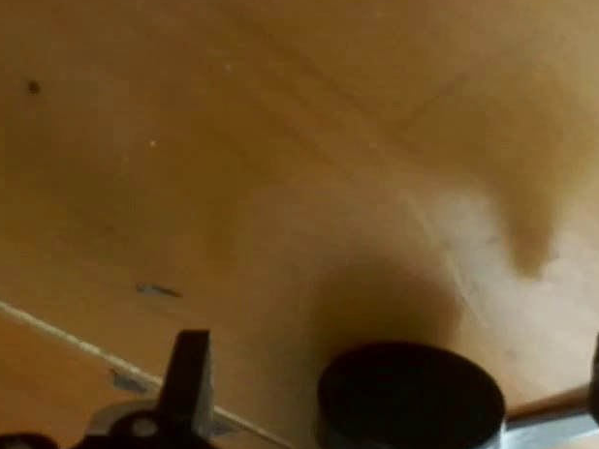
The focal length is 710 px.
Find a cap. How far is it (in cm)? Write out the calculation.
Pixel: (411, 418)
Edges: (319, 409), (501, 429)
Size in pixels = √((501 − 319)² + (429 − 409)²) = 183 px
Physical size ≈ 4.2 cm
Depth = focal length × physical size ÷ size in pixels = 710 × 4.2 ÷ 183 = 16.3 cm
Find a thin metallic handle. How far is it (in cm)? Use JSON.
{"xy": [546, 437], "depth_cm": 19.9}
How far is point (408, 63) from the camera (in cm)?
15.1
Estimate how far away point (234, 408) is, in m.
0.199
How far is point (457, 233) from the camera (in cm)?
17.1
